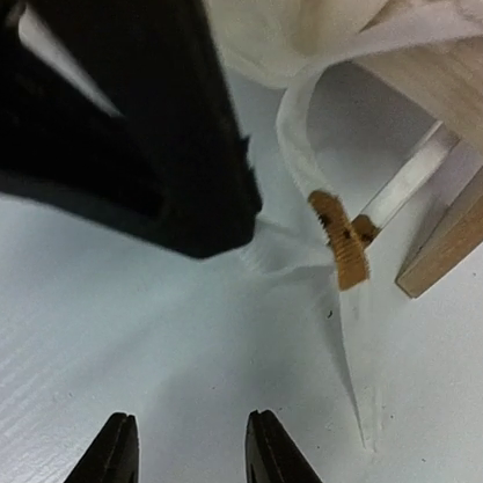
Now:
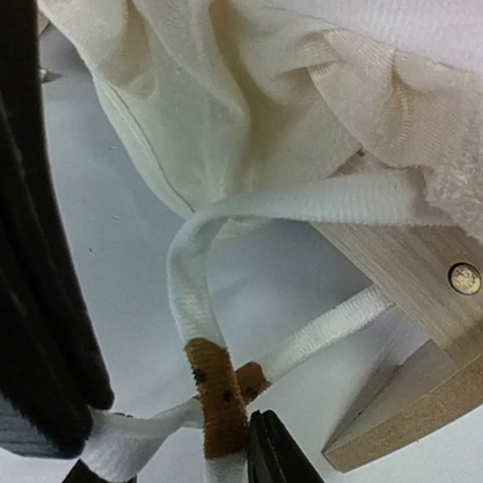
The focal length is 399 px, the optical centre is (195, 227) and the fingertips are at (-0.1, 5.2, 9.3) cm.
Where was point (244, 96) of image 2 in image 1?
out of view
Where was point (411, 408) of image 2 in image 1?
[472, 210]
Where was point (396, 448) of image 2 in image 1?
[464, 256]
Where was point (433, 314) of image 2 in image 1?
[478, 130]
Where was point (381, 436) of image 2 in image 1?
[448, 246]
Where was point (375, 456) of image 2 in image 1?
[445, 270]
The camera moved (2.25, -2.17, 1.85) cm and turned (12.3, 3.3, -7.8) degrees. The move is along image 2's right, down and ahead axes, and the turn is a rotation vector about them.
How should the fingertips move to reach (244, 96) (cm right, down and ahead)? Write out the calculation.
In image 1: out of view, so can't triangulate
Estimated depth ≈ 10.1 cm
Right of the camera ≈ 1.3 cm
Down from the camera ≈ -3.5 cm
Offset = (right, down, depth) − fingertips = (1.3, -3.5, 10.1) − (-0.1, 5.2, 9.3) = (1.4, -8.7, 0.8) cm
Between the fingers? no
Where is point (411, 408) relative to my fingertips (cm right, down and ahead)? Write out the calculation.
In image 1: (472, 210)
Lens distortion: too large to triangulate
Estimated depth ≈ 9.6 cm
Right of the camera ≈ 6.3 cm
Down from the camera ≈ 5.2 cm
Offset = (right, down, depth) − fingertips = (6.3, 5.2, 9.6) − (-0.1, 5.2, 9.3) = (6.4, 0.0, 0.3) cm
Between the fingers? no
